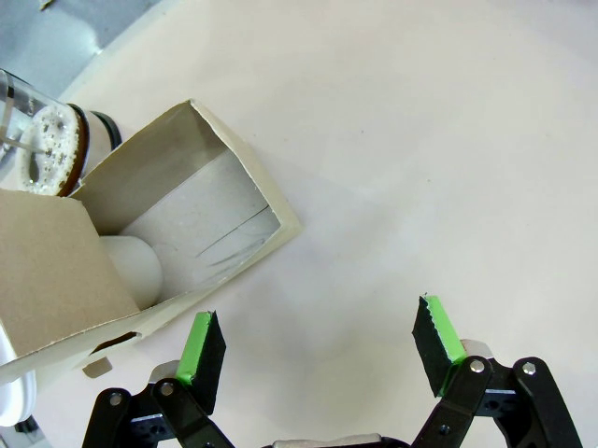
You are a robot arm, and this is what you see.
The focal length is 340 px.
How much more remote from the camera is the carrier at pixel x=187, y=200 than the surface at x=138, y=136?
Approx. 3.5 in.
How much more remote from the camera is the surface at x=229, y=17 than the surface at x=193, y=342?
Approx. 5.8 in.
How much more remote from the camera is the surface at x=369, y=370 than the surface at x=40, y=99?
Approx. 2.7 in.
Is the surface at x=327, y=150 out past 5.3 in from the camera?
Yes.
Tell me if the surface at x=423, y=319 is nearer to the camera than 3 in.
No.
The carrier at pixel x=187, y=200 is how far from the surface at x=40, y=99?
Approx. 5.4 in.
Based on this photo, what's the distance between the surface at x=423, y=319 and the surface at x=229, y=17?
Approx. 11.4 in.
